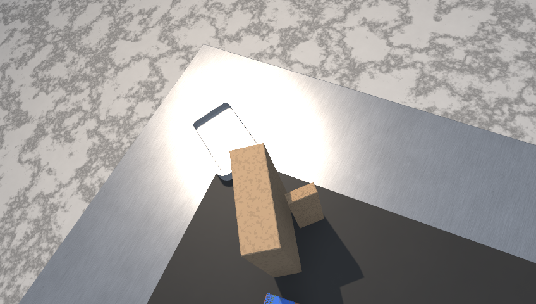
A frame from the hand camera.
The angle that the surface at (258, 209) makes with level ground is 0 deg.
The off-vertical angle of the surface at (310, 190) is 89 deg.
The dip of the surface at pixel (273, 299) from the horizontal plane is 0 deg.
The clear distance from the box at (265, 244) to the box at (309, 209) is 0.6 centimeters.
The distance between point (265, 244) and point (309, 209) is 11.1 centimeters.
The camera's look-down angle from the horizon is 61 deg.
